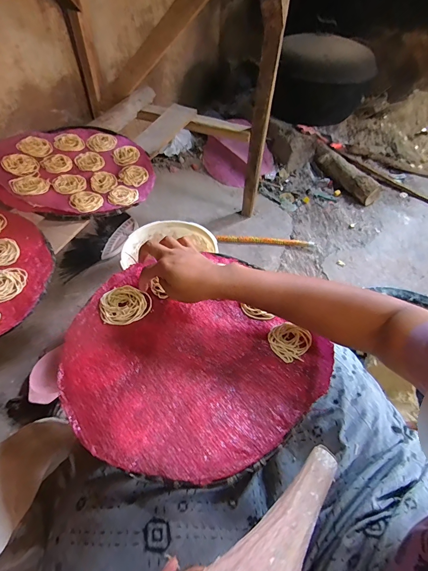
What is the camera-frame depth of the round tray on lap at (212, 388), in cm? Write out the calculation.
Edges: (63, 337), (294, 427)
Physical size across the line of sight ≈ 35.3 cm
Size in pixels = √((294 − 63)² + (427 − 337)²) = 248 px
Focal length ≈ 310 px
Depth = focal length × physical size / size in pixels = 310 × 35.3 / 248 = 44.1 cm
